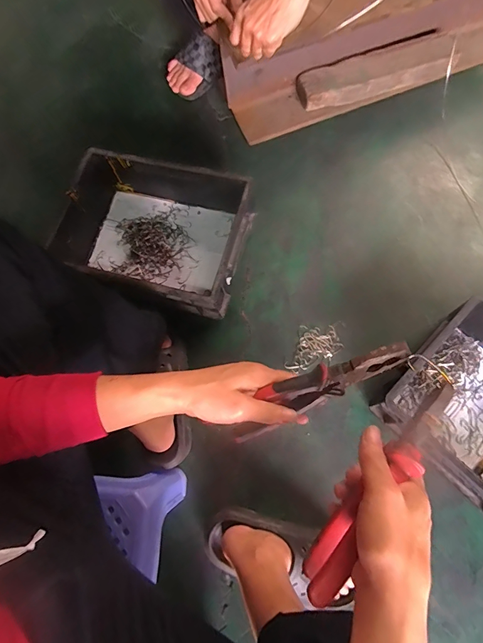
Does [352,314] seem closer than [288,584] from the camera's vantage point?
No

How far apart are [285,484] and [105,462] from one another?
11.41 inches

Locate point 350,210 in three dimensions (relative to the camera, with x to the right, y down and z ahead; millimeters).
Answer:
(227, -230, 776)

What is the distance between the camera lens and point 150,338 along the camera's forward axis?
1.877ft

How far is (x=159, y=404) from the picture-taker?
0.337m

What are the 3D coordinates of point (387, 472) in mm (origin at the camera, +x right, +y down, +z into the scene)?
(104, 107, 264)

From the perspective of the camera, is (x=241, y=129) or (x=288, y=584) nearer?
(x=288, y=584)

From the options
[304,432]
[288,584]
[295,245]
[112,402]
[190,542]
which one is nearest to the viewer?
[112,402]

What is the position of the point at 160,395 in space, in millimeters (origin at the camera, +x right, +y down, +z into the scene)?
(-72, 66, 332)

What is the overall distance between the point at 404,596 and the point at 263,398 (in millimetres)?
173

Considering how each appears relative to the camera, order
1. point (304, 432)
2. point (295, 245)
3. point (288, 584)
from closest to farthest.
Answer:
1. point (288, 584)
2. point (304, 432)
3. point (295, 245)

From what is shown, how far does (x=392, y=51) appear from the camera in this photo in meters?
0.847

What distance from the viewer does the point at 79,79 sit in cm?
104.6

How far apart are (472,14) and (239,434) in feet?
3.568

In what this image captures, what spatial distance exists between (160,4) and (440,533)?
133.1cm

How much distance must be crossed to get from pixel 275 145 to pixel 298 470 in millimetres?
669

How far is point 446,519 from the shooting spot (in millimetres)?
610

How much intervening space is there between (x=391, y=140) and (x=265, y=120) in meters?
0.291

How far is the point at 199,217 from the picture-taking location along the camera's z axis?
30.82 inches

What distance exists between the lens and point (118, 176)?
76.8 centimetres

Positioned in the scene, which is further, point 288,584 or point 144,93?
point 144,93

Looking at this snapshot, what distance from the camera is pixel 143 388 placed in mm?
337

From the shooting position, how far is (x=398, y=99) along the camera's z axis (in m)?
0.842
